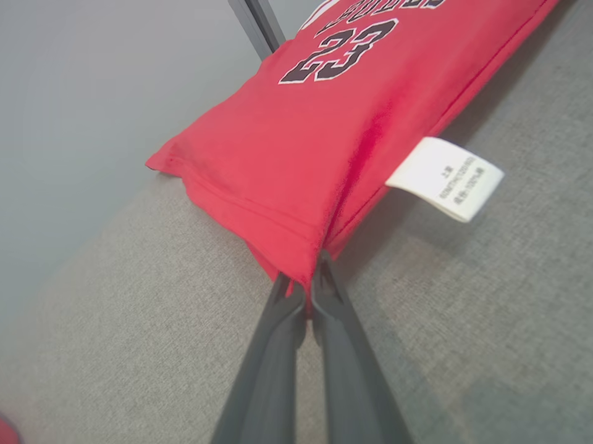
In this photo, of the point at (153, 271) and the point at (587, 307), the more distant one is the point at (153, 271).
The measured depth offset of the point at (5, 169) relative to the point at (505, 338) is 0.334 meters.
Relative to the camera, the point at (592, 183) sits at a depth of 0.114 meters.
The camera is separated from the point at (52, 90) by 0.427 meters.
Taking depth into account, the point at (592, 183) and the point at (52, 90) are 0.583 meters apart.
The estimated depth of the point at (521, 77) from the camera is 0.153 meters.
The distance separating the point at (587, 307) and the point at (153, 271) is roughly 0.227 meters.
